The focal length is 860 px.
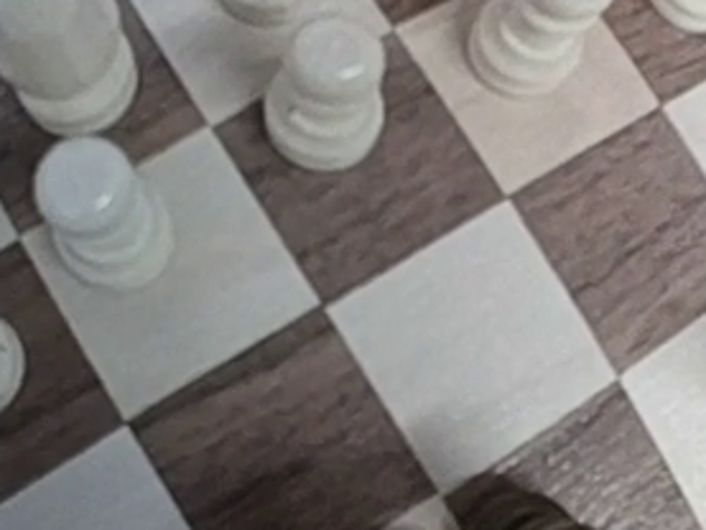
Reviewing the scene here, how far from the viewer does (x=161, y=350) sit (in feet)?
0.365

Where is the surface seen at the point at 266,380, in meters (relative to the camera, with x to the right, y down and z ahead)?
(-0.011, 0.015, 0.112)

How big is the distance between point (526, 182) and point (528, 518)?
0.158ft

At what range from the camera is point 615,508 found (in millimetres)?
114

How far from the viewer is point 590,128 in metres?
0.124

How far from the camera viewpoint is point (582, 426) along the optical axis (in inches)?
4.54

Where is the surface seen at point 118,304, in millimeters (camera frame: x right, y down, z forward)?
(-31, 5, 112)

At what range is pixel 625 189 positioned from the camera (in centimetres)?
12.3

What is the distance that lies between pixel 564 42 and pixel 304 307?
0.051 metres

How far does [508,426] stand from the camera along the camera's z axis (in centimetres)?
11.4

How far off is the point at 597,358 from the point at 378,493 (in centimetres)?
3.6

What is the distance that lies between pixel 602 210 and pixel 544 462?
0.037 metres

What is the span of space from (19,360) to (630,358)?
0.084 metres

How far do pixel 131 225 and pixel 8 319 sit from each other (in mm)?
26

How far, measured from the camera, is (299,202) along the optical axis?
11.7 cm

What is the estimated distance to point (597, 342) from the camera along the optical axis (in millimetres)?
118

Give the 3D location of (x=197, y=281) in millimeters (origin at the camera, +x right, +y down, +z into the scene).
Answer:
(-21, 2, 113)

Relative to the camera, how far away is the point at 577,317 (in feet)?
0.388
